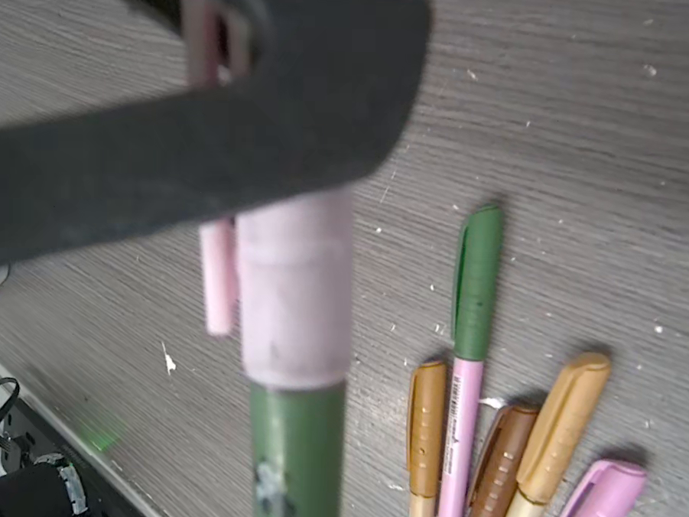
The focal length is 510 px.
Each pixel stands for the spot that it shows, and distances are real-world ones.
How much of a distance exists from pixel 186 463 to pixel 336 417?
0.298m

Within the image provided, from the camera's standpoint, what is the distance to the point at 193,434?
0.315 metres

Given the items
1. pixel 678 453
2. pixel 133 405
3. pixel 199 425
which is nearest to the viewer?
pixel 678 453

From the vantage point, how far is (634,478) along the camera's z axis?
0.185 metres

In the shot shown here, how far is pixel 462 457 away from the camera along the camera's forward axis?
0.713 feet

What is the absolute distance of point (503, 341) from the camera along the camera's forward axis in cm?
21.9

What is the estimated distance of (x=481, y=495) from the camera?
213 mm

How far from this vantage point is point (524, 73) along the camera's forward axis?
0.704 feet

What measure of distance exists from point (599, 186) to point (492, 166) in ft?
0.130

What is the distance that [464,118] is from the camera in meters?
0.226

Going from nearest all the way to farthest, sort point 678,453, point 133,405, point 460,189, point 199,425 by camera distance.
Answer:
1. point 678,453
2. point 460,189
3. point 199,425
4. point 133,405

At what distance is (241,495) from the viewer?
0.969ft

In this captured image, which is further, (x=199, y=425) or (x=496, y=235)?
(x=199, y=425)

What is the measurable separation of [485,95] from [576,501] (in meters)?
0.154

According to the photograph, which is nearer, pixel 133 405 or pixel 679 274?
pixel 679 274

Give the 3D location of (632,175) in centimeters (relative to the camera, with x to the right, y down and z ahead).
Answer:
(10.1, -2.6, 19.7)

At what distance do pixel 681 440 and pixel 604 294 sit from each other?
0.178ft

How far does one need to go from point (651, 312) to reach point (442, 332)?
0.077 metres

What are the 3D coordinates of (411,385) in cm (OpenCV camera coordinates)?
(2.9, 5.5, 23.1)

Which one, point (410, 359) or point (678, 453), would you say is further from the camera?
point (410, 359)

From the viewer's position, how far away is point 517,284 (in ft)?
0.709

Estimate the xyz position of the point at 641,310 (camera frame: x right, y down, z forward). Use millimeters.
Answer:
(106, 19, 195)

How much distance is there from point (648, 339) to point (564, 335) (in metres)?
0.027
